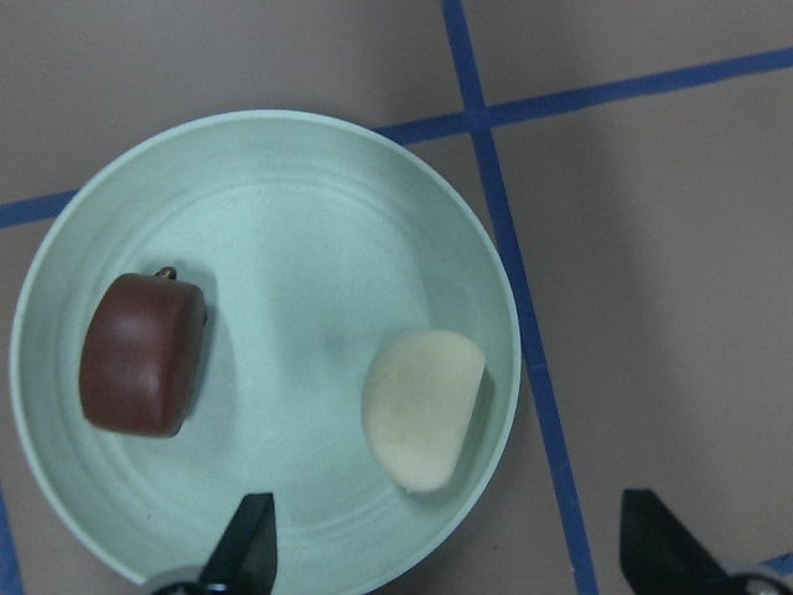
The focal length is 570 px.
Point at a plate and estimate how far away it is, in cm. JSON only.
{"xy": [310, 236], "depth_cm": 25.2}
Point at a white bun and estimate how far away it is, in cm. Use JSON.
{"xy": [424, 407], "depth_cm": 21.8}
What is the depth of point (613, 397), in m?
0.27
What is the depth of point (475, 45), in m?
0.27
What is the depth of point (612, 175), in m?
0.27
